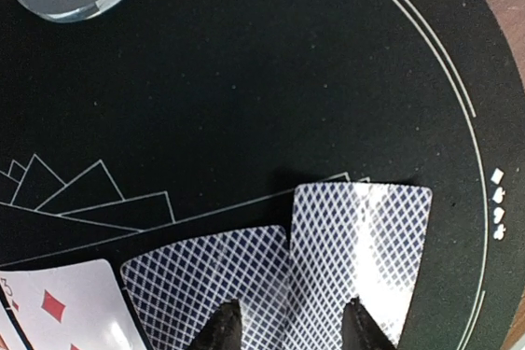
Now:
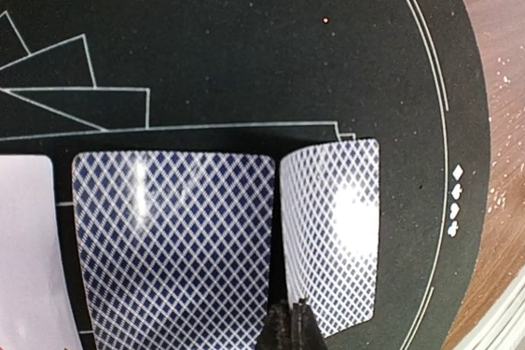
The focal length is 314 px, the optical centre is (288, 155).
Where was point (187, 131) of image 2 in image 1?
[207, 217]
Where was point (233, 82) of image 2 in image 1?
[236, 166]
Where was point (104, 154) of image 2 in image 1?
[143, 256]
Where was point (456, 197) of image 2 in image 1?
[499, 201]
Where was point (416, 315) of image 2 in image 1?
[469, 319]
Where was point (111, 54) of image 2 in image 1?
[127, 171]
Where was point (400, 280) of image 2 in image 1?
[444, 293]
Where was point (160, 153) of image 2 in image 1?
[188, 241]
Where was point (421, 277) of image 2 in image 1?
[468, 285]
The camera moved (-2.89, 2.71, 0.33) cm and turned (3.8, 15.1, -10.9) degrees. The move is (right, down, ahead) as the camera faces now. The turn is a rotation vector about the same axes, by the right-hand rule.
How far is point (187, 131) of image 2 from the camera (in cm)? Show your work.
In image 1: (207, 217)
Lens distortion: small
Corrected for the turn = (207, 217) rotated by (-3.8, -15.1, 10.9) degrees = (94, 220)
Parallax in x = 94 - 187 = -93 px
Pixels from centre = 94 - 288 = -194 px
Depth = (focal length * move right - pixels from centre * move ahead) / parallax = (314 * (-2.89) - (-194) * 0.33) / (-93) = (-907.46 - (-64.02)) / (-93) = -843.44 / (-93) = 9.1 cm
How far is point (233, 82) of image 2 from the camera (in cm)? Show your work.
In image 1: (236, 166)
Lens distortion: small
Corrected for the turn = (236, 166) rotated by (-3.8, -15.1, 10.9) degrees = (142, 169)
Parallax in x = 142 - 233 = -91 px
Pixels from centre = 142 - 288 = -146 px
Depth = (focal length * move right - pixels from centre * move ahead) / parallax = (314 * (-2.89) - (-146) * 0.33) / (-91) = (-907.46 - (-48.18)) / (-91) = -859.28 / (-91) = 9.4 cm
